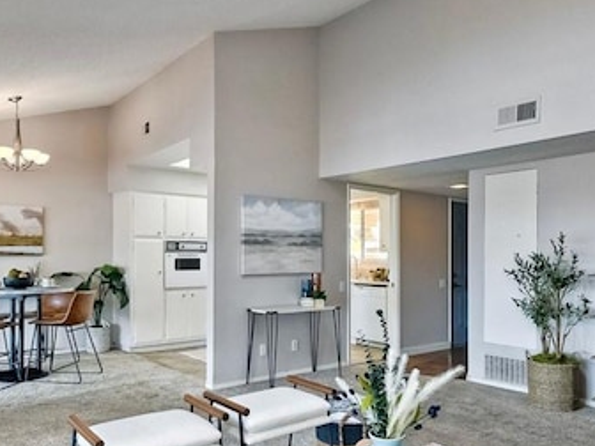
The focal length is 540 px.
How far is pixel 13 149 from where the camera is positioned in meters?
5.93

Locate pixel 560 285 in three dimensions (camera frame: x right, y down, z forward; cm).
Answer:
(225, 55, 458)

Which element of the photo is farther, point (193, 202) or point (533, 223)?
point (193, 202)

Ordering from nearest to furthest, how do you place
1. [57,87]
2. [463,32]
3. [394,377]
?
1. [394,377]
2. [463,32]
3. [57,87]

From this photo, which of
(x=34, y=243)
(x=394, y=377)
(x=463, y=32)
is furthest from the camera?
(x=34, y=243)

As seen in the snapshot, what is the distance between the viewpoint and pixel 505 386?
5.19 m

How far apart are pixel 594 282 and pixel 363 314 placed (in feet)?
11.5

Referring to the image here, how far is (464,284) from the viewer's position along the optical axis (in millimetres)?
7935

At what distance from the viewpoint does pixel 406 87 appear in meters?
5.21

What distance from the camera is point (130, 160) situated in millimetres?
7051

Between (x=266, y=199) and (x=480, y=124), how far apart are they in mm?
2212

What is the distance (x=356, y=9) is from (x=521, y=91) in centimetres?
219

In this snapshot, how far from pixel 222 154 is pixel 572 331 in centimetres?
367

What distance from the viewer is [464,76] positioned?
472 centimetres

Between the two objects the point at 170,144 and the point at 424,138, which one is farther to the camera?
the point at 170,144

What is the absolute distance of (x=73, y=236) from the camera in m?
7.31

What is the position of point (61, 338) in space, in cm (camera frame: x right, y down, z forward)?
(-315, 156, 704)

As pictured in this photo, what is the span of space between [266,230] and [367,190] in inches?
65.4

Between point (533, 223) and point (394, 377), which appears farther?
point (533, 223)

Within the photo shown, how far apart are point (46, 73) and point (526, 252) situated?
4.90m

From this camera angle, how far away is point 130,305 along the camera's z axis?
7218 millimetres

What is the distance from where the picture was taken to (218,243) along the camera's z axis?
17.2 feet

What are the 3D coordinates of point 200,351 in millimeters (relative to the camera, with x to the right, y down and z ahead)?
(-1316, 1764, 7208)
